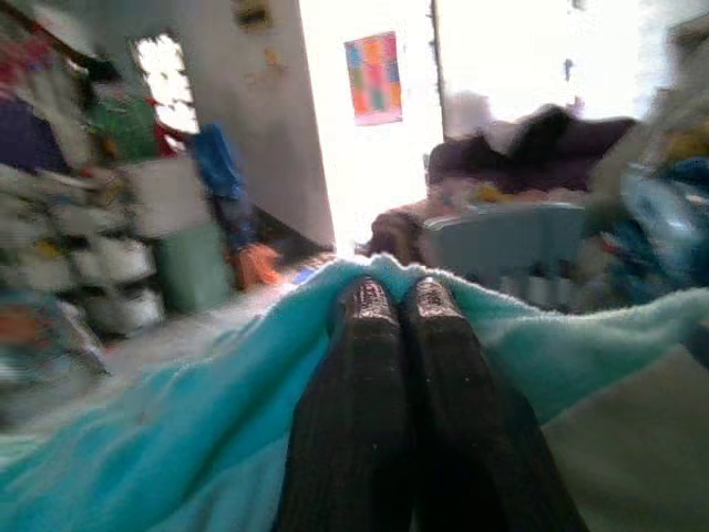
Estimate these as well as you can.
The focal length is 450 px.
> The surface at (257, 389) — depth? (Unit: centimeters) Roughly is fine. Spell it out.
Ten centimetres.
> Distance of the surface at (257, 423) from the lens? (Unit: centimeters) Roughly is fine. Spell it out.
Nine centimetres.
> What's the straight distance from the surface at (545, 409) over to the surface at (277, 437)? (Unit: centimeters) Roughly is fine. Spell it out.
Five centimetres.
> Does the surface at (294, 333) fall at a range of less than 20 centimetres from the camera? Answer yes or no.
Yes.
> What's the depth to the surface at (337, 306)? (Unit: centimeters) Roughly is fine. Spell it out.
Nine centimetres.
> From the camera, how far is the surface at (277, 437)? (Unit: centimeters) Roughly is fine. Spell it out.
Nine centimetres.
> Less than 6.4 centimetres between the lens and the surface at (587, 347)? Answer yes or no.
No.
